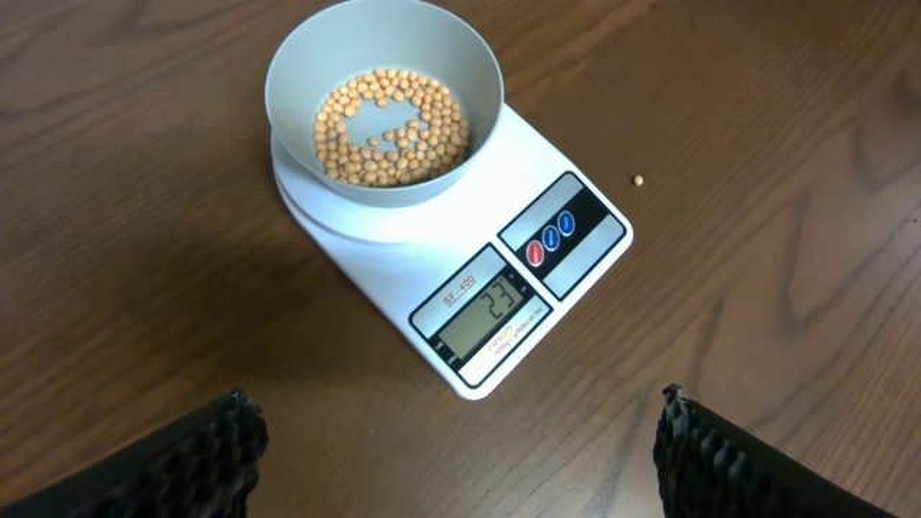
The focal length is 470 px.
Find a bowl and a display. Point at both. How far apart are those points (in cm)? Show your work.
Bowl: at (363, 36), depth ~ 26.9 cm
Display: at (497, 302), depth ~ 27.2 cm
Difference in the image plane ~ 17.2 cm
Depth difference = 27.2 - 26.9 = 0.3 cm
Total distance = sqrt(difference in the image plane**2 + depth difference**2) = sqrt(17.2**2 + 0.3**2) = 17.2 cm
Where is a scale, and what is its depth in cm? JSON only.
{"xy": [475, 264], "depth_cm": 27.5}
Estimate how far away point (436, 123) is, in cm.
27.6
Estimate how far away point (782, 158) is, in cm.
34.3
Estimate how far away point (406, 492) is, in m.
0.251
